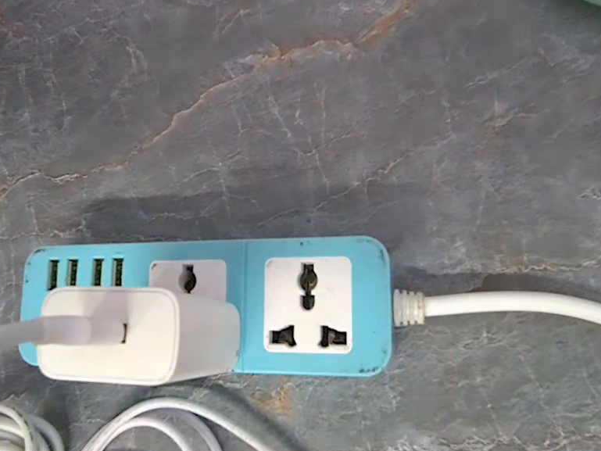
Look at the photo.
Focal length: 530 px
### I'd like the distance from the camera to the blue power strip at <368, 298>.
19.7 cm

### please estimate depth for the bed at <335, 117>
no bed in this image

